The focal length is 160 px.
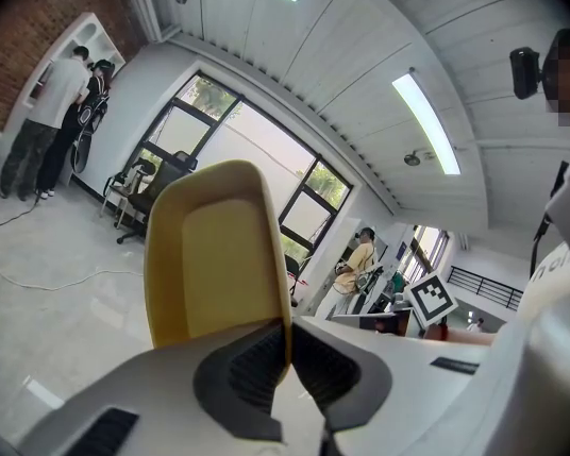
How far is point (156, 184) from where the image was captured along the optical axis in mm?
1574

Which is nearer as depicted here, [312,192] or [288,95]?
[288,95]

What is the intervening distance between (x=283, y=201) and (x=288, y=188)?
0.231m

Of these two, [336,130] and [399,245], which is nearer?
[336,130]

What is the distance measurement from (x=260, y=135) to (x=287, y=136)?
1.520 feet

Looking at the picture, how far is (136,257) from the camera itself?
1.139m

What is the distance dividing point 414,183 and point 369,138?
1.068 m

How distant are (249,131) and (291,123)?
66.5 cm

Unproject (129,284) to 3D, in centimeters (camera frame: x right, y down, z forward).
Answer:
(-112.9, 39.6, 83.0)

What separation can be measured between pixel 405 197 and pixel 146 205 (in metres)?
3.984

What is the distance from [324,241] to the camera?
283.2 cm

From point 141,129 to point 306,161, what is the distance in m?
2.572

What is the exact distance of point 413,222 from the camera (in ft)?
9.101

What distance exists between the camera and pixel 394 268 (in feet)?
11.257

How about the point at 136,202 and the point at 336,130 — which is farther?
the point at 336,130

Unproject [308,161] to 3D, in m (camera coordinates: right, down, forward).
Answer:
(0.418, -1.162, 2.683)

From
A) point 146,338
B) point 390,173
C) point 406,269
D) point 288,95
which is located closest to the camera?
point 146,338

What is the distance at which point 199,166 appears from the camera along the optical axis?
2100 millimetres

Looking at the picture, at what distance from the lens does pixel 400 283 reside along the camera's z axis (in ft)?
11.097

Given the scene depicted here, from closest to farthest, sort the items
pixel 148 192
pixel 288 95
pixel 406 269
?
pixel 148 192, pixel 288 95, pixel 406 269

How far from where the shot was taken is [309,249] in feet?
9.533

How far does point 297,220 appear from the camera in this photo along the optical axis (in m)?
2.768

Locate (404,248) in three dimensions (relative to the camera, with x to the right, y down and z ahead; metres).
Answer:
(2.994, 0.467, 3.506)
